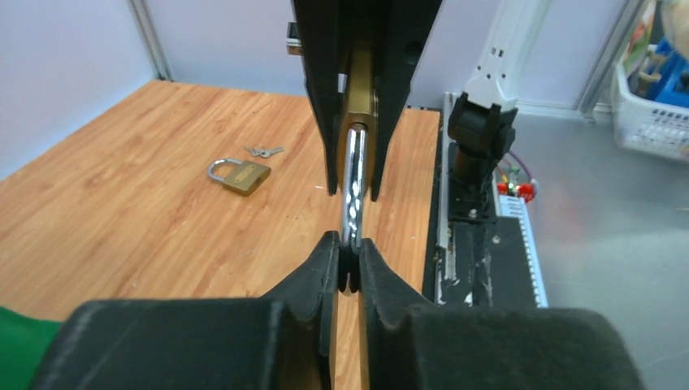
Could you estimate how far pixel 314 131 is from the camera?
69.2cm

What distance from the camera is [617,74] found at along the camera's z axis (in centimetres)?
64.4

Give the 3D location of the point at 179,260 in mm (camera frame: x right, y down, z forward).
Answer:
(-226, 82, 462)

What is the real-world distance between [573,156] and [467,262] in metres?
0.35

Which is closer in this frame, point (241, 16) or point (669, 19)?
point (669, 19)

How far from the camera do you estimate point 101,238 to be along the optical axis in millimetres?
488

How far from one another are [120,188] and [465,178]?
0.55 meters

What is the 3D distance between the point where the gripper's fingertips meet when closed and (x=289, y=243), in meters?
0.35

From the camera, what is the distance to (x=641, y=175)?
59.3 cm

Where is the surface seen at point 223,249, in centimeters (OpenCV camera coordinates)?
(-17.3, 6.8, 47.6)

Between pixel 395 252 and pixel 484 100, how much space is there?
0.23 m

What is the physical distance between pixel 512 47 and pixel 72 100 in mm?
799

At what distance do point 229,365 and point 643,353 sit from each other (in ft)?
1.62

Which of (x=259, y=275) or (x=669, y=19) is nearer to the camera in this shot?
(x=259, y=275)

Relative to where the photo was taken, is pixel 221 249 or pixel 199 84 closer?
pixel 221 249

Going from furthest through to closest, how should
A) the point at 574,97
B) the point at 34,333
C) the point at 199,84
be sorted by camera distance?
the point at 199,84 > the point at 574,97 > the point at 34,333

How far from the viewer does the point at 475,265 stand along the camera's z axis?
0.46m

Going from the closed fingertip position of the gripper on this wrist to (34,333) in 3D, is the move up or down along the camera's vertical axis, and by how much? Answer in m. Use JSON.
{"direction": "down", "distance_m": 0.069}

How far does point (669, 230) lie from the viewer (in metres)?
0.50

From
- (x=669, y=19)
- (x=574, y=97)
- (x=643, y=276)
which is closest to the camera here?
(x=643, y=276)

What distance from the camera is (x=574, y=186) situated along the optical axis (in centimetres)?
57.3

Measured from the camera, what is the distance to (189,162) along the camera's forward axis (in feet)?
2.02

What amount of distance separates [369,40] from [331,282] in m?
0.12

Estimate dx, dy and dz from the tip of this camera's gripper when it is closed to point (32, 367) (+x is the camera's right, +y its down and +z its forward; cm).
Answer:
(-19.5, 8.5, 6.4)

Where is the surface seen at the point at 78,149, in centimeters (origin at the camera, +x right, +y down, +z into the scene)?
(-50.6, -9.2, 64.4)

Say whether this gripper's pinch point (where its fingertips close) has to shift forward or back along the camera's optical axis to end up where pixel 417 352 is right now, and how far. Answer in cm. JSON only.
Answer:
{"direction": "back", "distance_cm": 11.6}

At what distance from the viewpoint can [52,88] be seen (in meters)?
0.65
